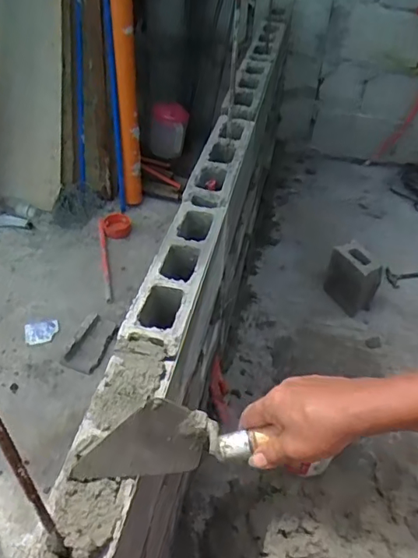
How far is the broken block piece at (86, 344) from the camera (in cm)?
168.1
